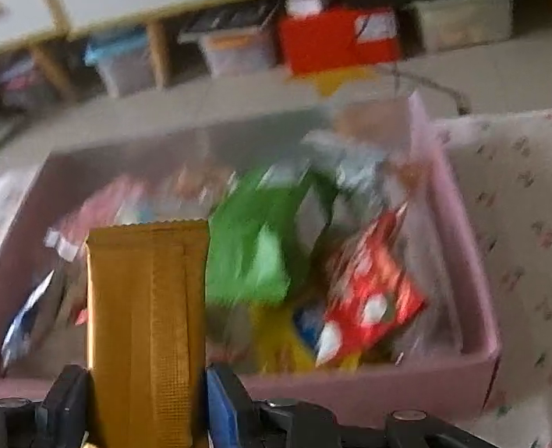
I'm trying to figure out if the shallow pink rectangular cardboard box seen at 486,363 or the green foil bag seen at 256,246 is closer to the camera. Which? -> shallow pink rectangular cardboard box
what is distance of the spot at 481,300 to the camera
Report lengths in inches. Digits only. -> 9.1
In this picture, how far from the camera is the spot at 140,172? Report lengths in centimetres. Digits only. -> 38.3
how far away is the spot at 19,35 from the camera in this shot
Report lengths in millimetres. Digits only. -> 1105
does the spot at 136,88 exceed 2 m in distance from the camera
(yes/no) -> No.
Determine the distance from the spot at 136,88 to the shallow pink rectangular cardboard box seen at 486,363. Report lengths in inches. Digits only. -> 45.0
